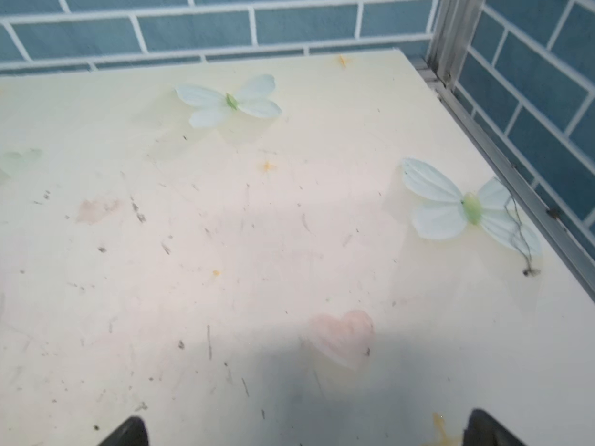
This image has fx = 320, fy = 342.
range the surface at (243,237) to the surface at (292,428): 12 centimetres
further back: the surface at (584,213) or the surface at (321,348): The surface at (584,213)
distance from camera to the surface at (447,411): 15 centimetres
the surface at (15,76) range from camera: 37 centimetres
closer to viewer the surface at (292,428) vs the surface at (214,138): The surface at (292,428)
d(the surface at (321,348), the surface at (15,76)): 44 centimetres
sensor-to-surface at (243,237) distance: 22 centimetres
